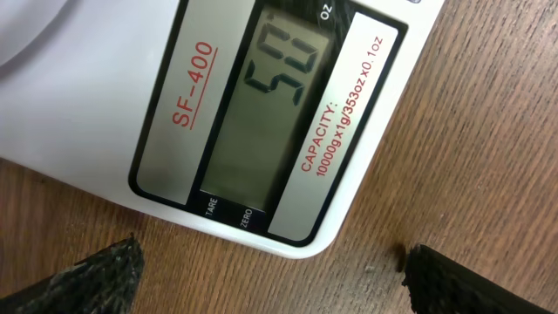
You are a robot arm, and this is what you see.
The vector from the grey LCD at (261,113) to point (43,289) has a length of 6.3 cm.
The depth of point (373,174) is 9.5 cm.
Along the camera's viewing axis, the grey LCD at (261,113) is 7.6 cm out.
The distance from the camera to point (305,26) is 7.2 cm.
